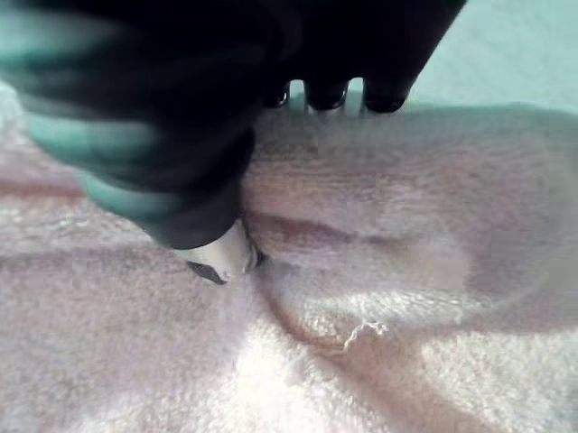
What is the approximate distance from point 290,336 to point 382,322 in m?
0.03

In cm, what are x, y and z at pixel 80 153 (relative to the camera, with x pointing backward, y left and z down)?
(-4.8, 3.6, -1.3)

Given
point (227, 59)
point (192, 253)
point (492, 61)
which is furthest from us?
point (492, 61)

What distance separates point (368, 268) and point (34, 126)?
89mm

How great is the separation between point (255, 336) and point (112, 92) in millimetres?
81

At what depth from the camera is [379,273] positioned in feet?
0.29

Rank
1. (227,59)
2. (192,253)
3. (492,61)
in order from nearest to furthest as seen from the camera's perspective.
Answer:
(227,59) → (192,253) → (492,61)

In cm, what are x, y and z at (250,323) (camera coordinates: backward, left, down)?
(-9.5, 1.1, 3.4)

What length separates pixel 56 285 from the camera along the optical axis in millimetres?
94

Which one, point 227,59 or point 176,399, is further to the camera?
point 176,399

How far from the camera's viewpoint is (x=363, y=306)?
0.301 feet

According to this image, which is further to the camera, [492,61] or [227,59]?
[492,61]

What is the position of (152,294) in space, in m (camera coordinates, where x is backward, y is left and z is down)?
(-0.098, 0.048, 0.025)

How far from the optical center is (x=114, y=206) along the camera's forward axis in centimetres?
6.1

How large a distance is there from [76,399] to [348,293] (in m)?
0.10

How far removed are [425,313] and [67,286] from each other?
0.13 metres

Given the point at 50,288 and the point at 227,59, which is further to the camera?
the point at 50,288

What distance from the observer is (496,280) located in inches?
3.86

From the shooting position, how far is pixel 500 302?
9.8cm

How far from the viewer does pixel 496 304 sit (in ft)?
0.32

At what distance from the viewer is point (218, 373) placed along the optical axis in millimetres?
95

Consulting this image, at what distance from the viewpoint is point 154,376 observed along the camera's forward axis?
95 mm

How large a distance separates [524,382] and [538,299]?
31mm
